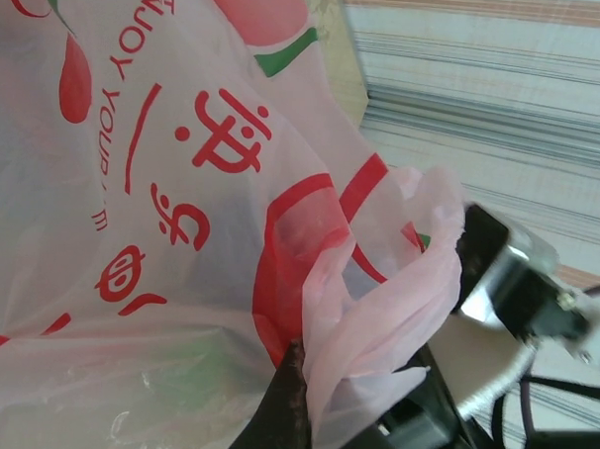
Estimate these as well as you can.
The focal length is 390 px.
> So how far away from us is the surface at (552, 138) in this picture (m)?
0.738m
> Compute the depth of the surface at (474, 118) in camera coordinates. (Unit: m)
0.784m
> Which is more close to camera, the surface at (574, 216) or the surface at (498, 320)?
The surface at (498, 320)
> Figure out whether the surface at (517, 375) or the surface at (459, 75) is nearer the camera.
The surface at (517, 375)
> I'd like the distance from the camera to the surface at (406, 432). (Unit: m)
0.128m
